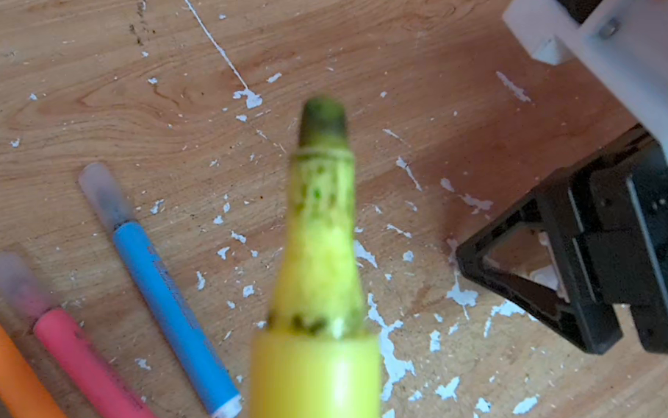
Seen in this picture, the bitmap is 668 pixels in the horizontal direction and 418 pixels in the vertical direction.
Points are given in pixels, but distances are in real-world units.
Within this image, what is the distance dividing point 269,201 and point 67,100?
12.4 cm

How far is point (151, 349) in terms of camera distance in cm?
22.7

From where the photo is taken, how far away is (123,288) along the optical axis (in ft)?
0.770

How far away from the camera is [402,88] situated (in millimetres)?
320

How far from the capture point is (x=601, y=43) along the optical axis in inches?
7.43

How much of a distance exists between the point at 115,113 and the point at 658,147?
0.828 feet

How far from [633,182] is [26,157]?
0.890ft

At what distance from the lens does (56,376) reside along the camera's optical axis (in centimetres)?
21.3

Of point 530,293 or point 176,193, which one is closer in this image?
point 530,293

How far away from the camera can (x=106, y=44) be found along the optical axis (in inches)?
11.26

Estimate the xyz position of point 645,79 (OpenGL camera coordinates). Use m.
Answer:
(0.109, 0.042, -0.185)

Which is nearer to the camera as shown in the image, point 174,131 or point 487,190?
point 174,131

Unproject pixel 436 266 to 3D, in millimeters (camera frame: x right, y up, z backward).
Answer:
(55, -30, -276)

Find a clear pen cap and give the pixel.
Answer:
[102, 192]

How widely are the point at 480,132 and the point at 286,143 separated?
0.123m

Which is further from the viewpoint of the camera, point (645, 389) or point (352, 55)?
point (352, 55)

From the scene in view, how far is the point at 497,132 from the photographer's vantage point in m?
0.322

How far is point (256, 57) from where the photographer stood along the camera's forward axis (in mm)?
305
